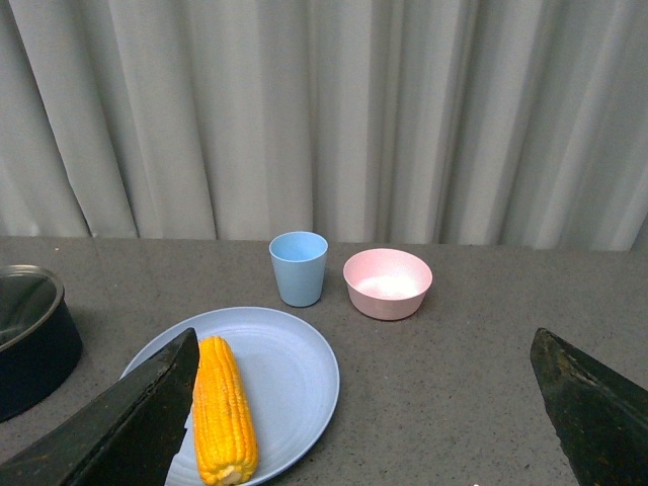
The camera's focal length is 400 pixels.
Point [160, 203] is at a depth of 0.675 m.
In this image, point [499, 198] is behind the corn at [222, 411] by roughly 0.322 m.
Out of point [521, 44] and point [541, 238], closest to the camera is point [521, 44].
